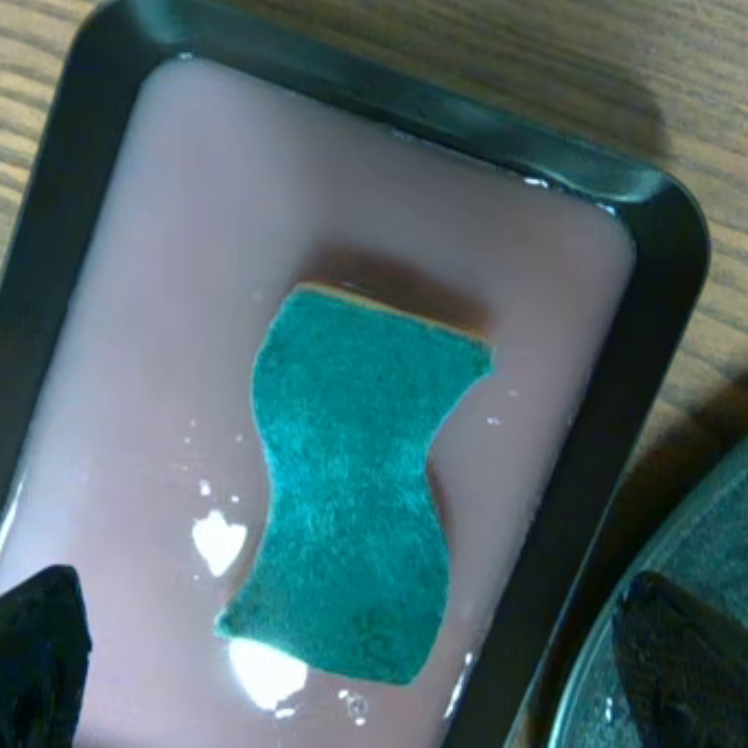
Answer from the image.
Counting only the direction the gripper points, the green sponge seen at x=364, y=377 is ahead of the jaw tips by 4.6 inches.
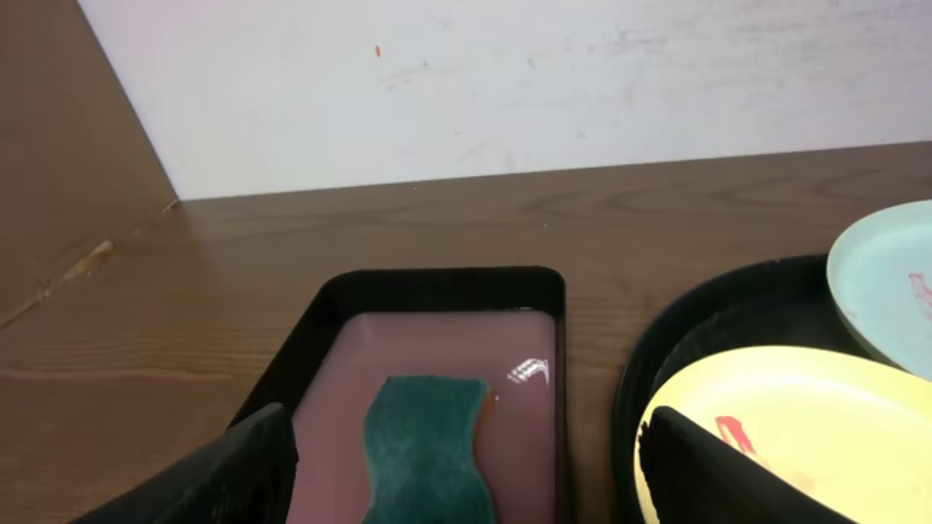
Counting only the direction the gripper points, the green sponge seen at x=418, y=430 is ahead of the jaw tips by 4.8 inches.
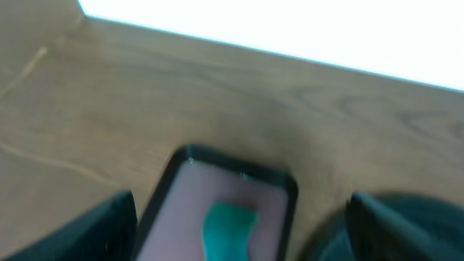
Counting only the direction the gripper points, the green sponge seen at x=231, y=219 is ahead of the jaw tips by 7.4 inches.
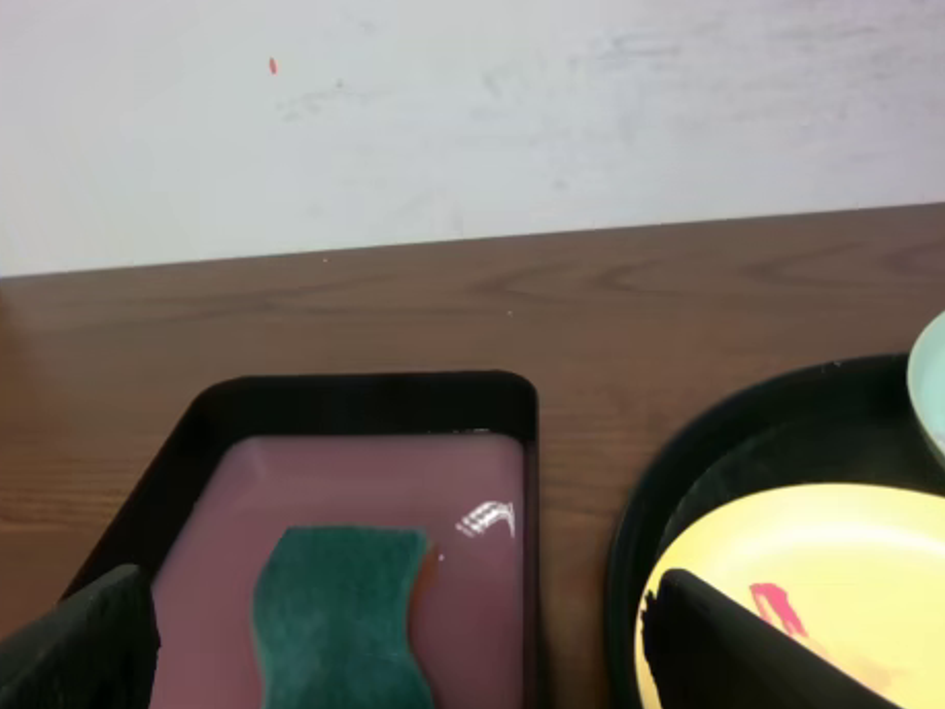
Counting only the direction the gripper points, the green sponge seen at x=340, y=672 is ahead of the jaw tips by 3.6 inches.
